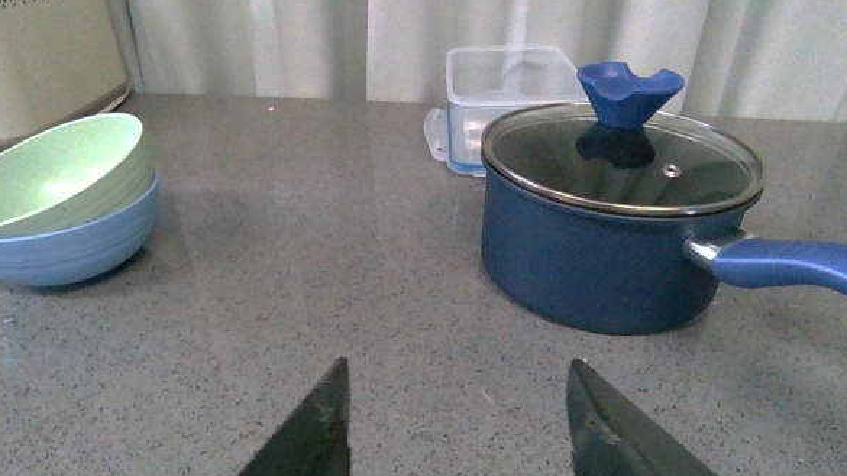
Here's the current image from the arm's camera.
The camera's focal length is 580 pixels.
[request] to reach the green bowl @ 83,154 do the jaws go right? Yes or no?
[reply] No.
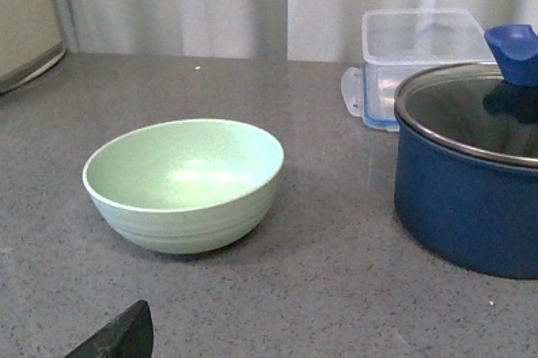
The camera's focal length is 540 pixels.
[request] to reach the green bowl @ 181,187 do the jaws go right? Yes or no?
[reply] No.
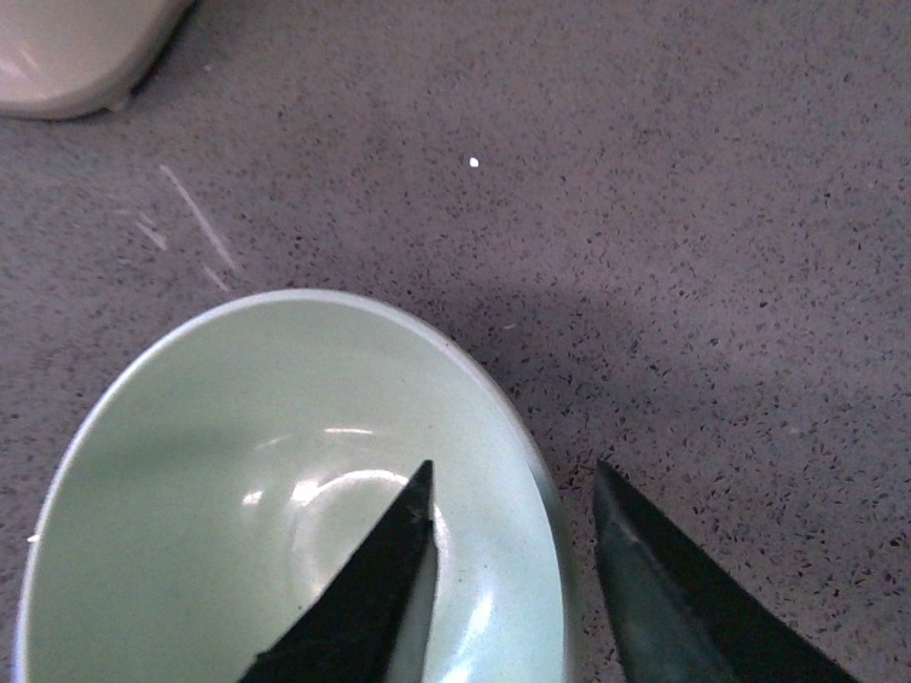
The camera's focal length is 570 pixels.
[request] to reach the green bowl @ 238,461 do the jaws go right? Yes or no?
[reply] No.
